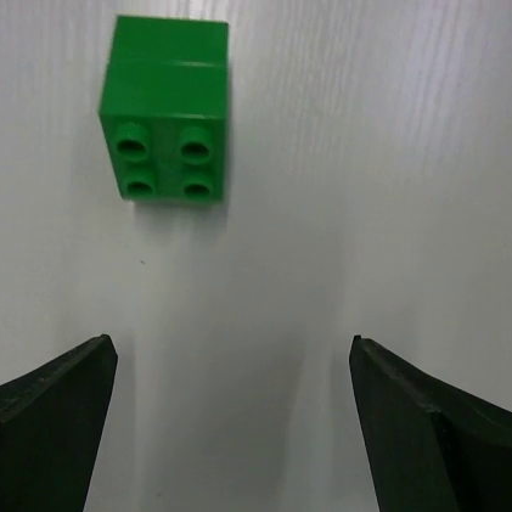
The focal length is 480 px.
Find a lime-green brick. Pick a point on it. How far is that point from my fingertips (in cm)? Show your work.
Where the fingertips would meet: pixel (231, 351), depth ≈ 14.9 cm
Lime-green brick: pixel (166, 91), depth ≈ 12.0 cm
Forward = object depth − fingertip depth = 12.0 − 14.9 = -2.9 cm
Right of the fingertips ≈ -1.5 cm
Down from the fingertips ≈ -6.9 cm
Straight-line distance = √(forward² + right² + down²) = √((-2.9)² + (-1.5)² + (-6.9)²) = 7.6 cm
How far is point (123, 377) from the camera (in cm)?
17.9
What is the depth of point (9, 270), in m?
0.168
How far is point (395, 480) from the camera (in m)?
0.107
